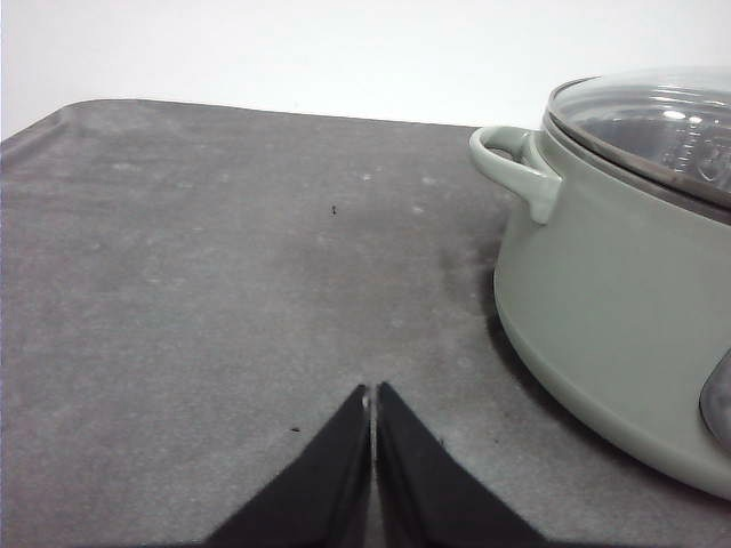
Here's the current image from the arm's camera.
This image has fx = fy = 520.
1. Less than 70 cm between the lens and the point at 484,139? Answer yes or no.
yes
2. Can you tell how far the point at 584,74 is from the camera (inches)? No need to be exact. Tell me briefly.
The camera sees the point at 584,74 at a depth of 28 in.
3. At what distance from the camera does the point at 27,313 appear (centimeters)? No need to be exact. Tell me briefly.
From the lens, the point at 27,313 is about 32 cm away.
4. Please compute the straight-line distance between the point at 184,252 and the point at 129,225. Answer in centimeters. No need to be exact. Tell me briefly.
distance from the point at 184,252 to the point at 129,225 is roughly 6 cm
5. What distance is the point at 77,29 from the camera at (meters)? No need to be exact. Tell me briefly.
The z-distance from the camera to the point at 77,29 is 0.65 m.
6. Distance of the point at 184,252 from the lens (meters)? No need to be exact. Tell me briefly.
The point at 184,252 has a depth from the camera of 0.39 m.
